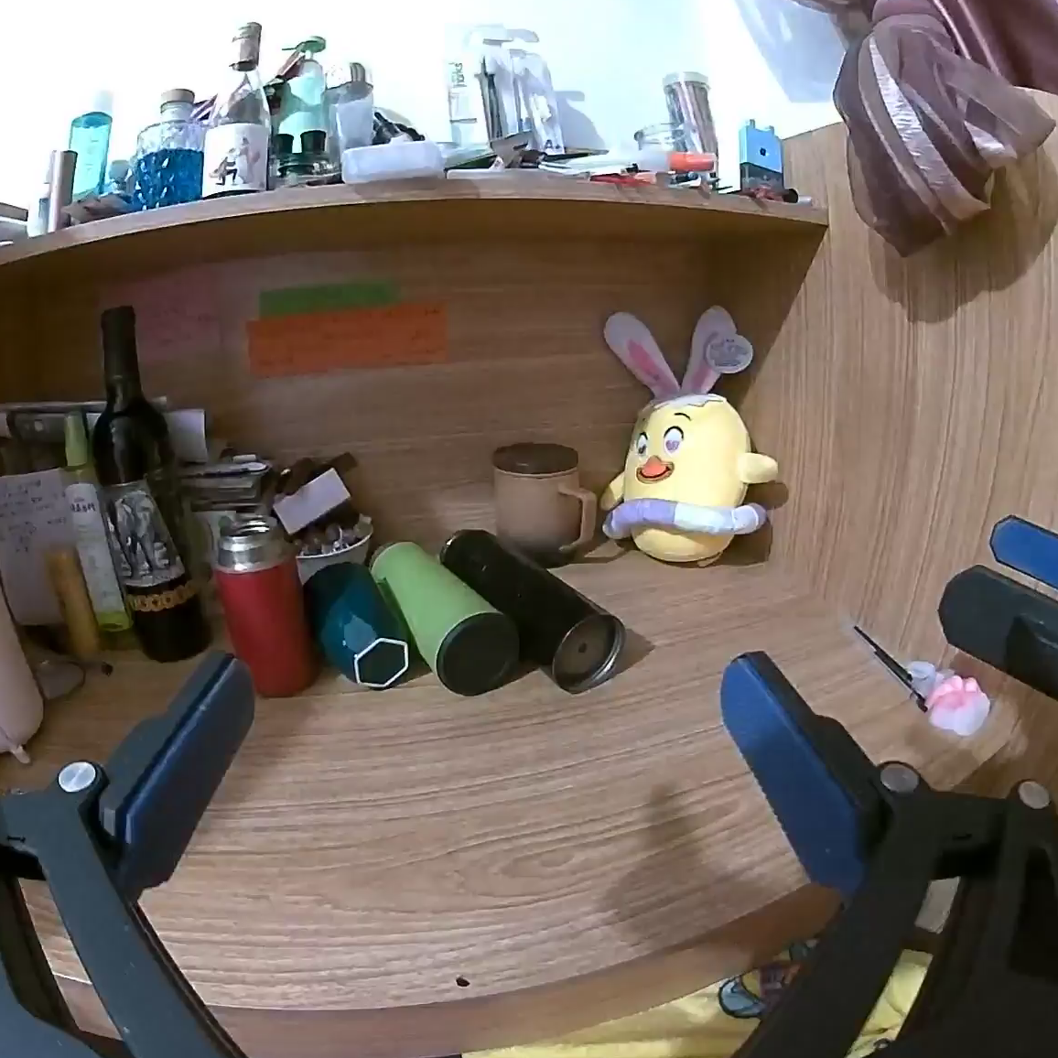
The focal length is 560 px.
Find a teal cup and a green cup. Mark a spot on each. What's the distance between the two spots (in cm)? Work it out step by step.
Teal cup: pixel (359, 631), depth ≈ 38.7 cm
Green cup: pixel (466, 639), depth ≈ 37.6 cm
Difference in the image plane ≈ 7.7 cm
Depth difference = 38.7 − 37.6 = 1.1 cm
Distance = √(difference in the image plane² + depth difference²) = √(7.7² + 1.1²) = 7.8 cm
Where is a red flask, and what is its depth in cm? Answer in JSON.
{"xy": [257, 581], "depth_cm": 35.6}
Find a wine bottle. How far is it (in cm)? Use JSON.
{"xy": [130, 445], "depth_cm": 37.2}
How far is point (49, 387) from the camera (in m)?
0.486
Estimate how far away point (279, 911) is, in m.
0.210
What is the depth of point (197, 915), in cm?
19.7
